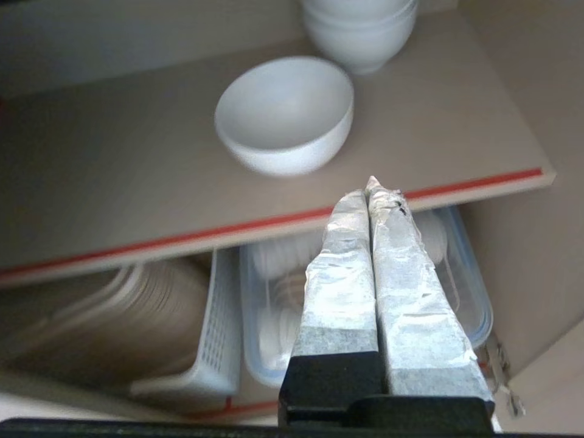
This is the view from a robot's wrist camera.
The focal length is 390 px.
the dish est. width: 118 millimetres
depth to the white basket: 565 millimetres
the white basket–the dish distance: 360 millimetres
